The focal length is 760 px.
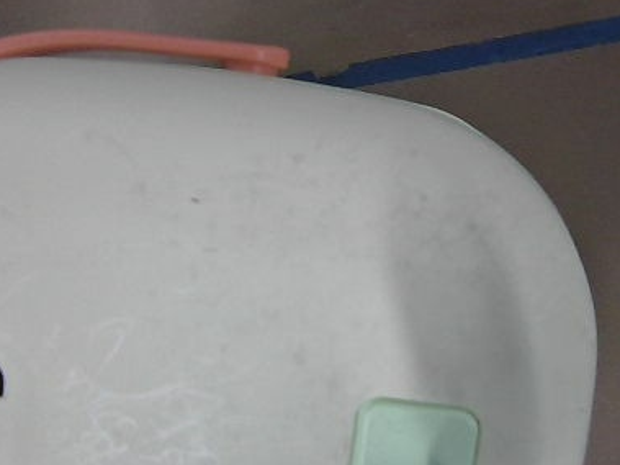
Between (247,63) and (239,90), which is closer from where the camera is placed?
(239,90)

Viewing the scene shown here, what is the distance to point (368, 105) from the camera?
16.2 centimetres

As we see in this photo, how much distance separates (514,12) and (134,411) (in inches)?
8.95

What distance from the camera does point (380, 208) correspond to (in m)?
0.152

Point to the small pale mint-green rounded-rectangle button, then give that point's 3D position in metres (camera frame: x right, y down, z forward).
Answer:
(414, 447), at (0.022, 0.045, 0.156)

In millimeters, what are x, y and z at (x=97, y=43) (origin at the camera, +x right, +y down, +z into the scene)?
(-53, -47, 198)

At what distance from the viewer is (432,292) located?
5.96 inches

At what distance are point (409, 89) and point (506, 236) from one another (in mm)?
183

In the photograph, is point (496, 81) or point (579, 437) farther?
point (496, 81)

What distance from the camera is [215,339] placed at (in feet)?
0.525

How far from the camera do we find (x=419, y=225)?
0.495ft

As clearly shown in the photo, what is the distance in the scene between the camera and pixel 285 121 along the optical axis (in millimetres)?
158

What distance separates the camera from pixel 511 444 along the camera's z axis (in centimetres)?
15.5

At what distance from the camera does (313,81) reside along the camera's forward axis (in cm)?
33.1

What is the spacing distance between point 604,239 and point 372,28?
0.442ft

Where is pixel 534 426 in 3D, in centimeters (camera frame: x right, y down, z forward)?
(4.7, 4.1, 15.5)

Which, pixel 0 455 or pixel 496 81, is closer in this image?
pixel 0 455

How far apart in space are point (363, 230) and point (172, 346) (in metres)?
0.047
